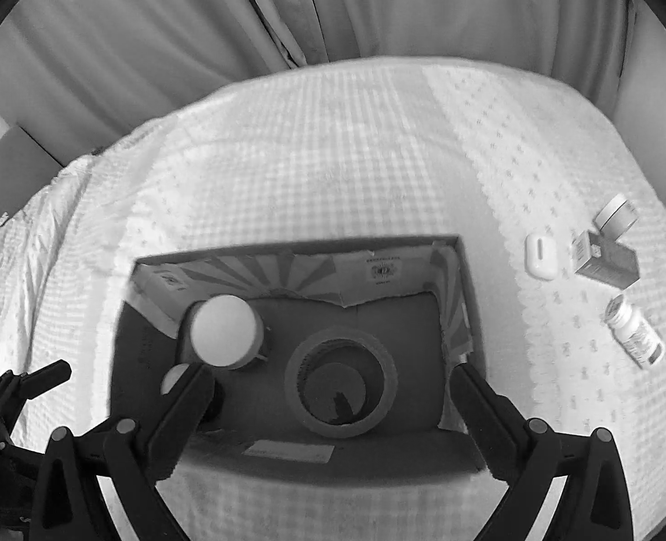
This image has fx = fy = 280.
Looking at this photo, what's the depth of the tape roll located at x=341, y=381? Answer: 21.8 cm
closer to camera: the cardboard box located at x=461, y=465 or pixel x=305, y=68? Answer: the cardboard box located at x=461, y=465
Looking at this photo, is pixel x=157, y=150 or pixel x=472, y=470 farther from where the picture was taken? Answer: pixel x=157, y=150
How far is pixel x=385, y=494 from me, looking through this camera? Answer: 19.2 cm
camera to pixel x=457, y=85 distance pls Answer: 41.4 cm
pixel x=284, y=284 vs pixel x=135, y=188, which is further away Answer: pixel x=135, y=188
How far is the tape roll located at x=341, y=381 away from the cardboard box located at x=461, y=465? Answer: 12.0 cm
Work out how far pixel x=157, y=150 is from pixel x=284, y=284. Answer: 51.4 cm
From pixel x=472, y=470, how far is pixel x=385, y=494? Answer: 12.0 cm
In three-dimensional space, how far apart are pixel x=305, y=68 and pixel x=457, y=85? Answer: 33.9 cm
